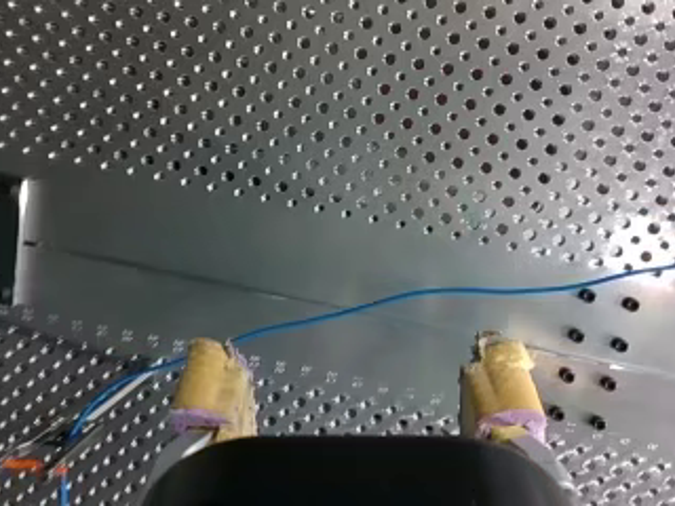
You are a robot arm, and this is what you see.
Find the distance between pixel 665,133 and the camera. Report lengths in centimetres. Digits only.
42.5

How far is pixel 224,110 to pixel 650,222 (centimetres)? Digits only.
30.6

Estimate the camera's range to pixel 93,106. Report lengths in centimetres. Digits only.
46.5

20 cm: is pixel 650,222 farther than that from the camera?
Yes

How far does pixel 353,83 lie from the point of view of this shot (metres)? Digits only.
0.445

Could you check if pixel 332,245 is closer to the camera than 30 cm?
No

